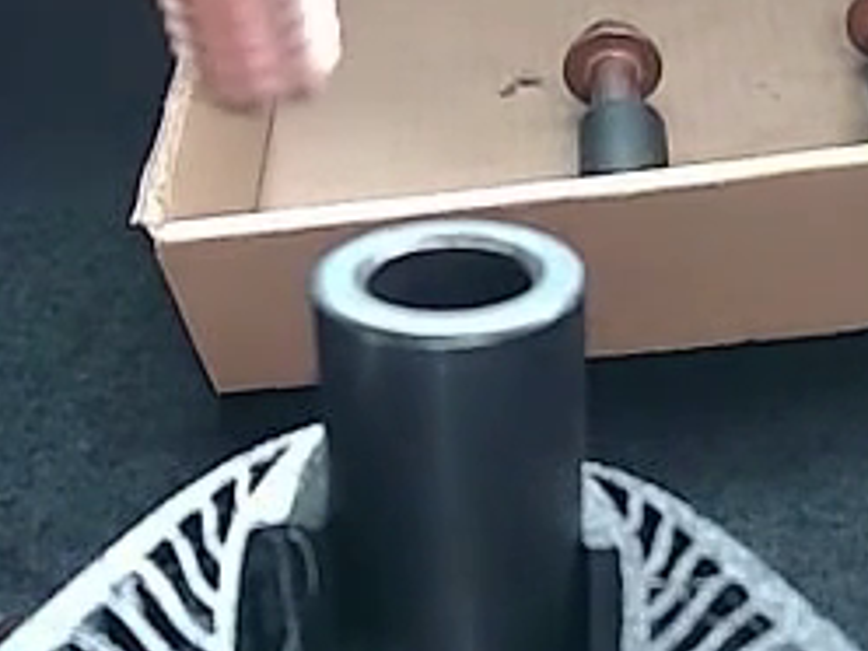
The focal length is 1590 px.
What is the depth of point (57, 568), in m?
0.282
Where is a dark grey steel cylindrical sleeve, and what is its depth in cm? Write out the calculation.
Pixel: (435, 540)
Edges: (330, 490), (579, 490)
Size in pixels = 579 - 330 = 249 px
True size ≈ 1.9 cm
Distance from the camera = focal length × true size / size in pixels = 1590 × 1.9 / 249 = 12.1 cm
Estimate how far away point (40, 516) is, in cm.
29.3
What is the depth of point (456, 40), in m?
0.380
